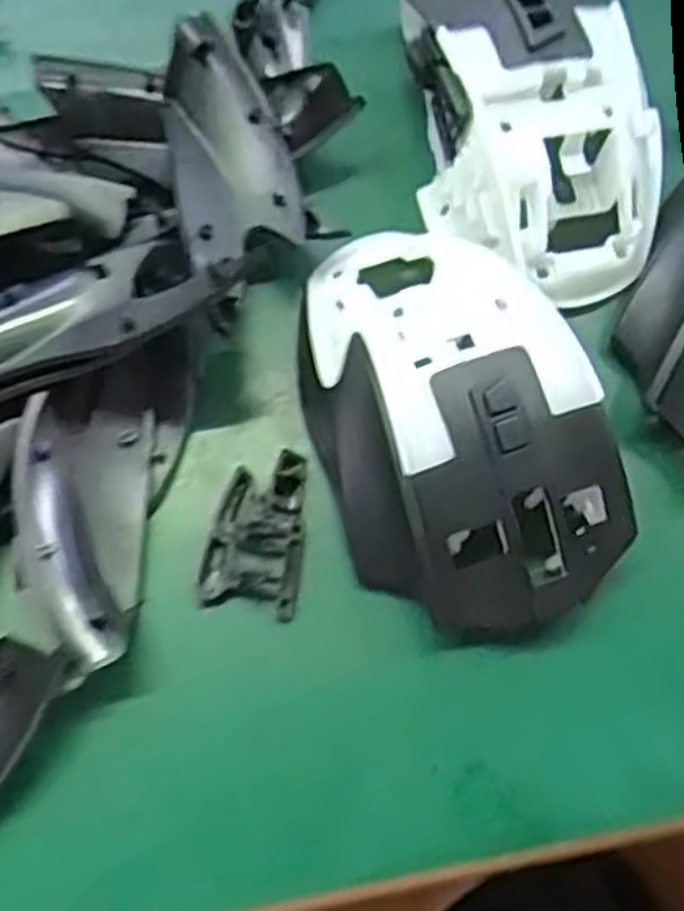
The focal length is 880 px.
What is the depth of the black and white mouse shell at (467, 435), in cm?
22.9
